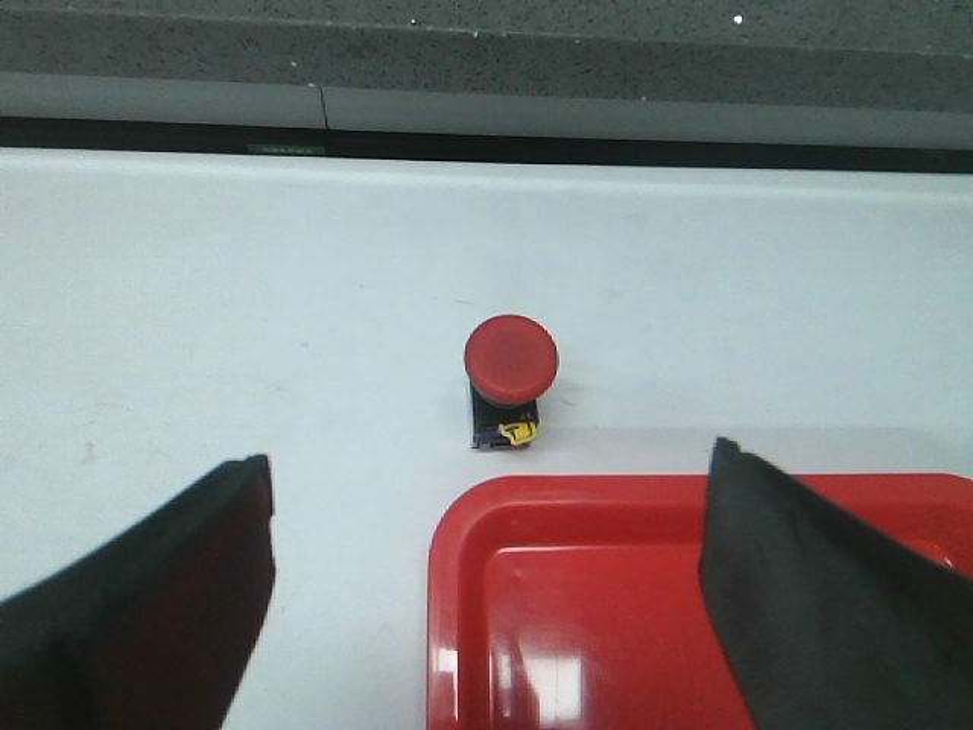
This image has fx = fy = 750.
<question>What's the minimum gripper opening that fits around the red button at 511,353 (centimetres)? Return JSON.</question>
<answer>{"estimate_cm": 3.6}</answer>
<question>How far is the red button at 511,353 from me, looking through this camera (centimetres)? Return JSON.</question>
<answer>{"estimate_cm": 29.9}</answer>
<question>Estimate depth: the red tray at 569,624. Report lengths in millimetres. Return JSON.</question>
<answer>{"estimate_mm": 322}</answer>
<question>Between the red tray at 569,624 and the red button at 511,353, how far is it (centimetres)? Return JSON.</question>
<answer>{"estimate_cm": 12.1}</answer>
